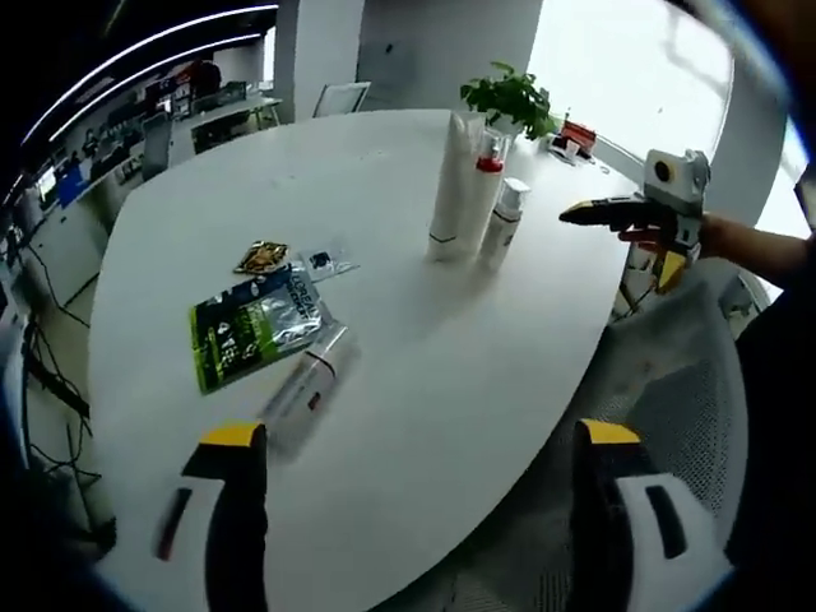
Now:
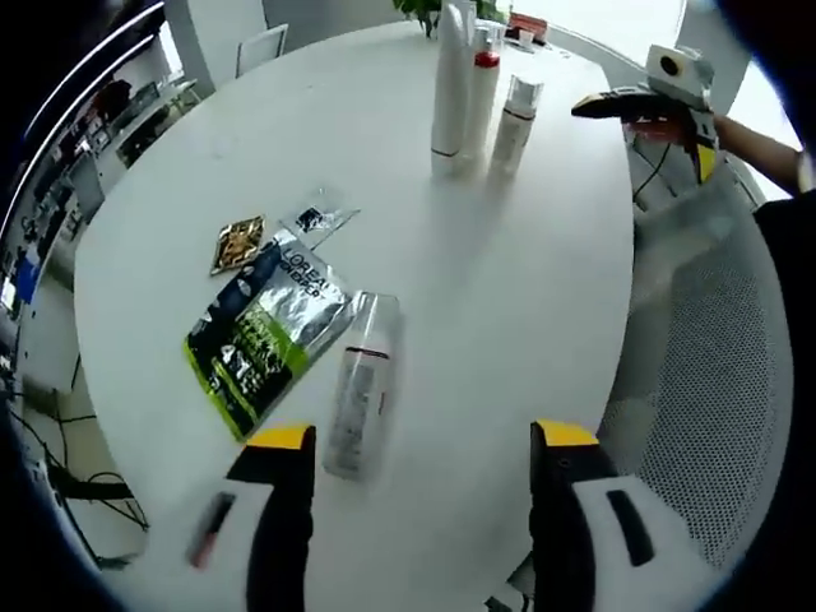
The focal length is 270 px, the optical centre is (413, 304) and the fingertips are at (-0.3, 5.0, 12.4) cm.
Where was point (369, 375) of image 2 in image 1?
[313, 374]
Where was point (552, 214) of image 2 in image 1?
[519, 309]
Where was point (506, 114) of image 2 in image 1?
[494, 214]
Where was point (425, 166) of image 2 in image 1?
[423, 246]
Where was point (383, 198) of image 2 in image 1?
[381, 262]
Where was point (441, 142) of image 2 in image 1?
[437, 229]
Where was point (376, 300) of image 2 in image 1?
[343, 331]
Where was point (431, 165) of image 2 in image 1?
[428, 246]
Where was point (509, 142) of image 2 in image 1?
[494, 240]
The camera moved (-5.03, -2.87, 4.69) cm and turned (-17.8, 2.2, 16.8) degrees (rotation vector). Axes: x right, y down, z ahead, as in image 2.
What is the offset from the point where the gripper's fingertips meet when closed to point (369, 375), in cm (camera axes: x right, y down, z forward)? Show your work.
Match in image 1: (313, 374)
Lens distortion: too large to triangulate
Depth by eye ~ 15.9 cm
Right of the camera ~ -2.7 cm
Down from the camera ~ 4.3 cm
Offset = (right, down, depth) - fingertips = (-2.7, 4.3, 15.9) - (-0.3, 5.0, 12.4) = (-2.4, -0.7, 3.5) cm
Is that point where the fingertips would close? no
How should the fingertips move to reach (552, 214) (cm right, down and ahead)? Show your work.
Match in image 1: (519, 309)
Lens distortion: too large to triangulate
Depth by eye ~ 24.7 cm
Right of the camera ~ 14.8 cm
Down from the camera ~ -9.6 cm
Offset = (right, down, depth) - fingertips = (14.8, -9.6, 24.7) - (-0.3, 5.0, 12.4) = (15.1, -14.6, 12.3) cm
Is that point where the fingertips would close? no
